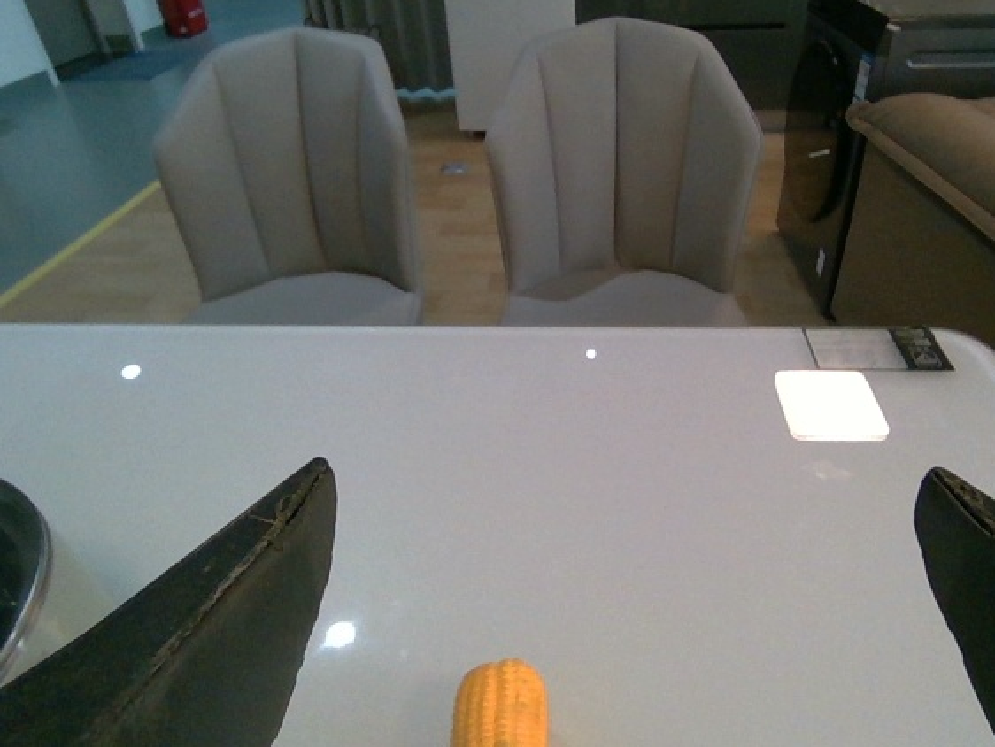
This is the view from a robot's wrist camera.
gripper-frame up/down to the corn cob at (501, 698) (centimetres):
28.5 down
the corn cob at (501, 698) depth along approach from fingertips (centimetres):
14.8
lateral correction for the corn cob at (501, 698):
left
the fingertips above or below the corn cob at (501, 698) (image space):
above
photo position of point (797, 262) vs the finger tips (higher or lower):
higher
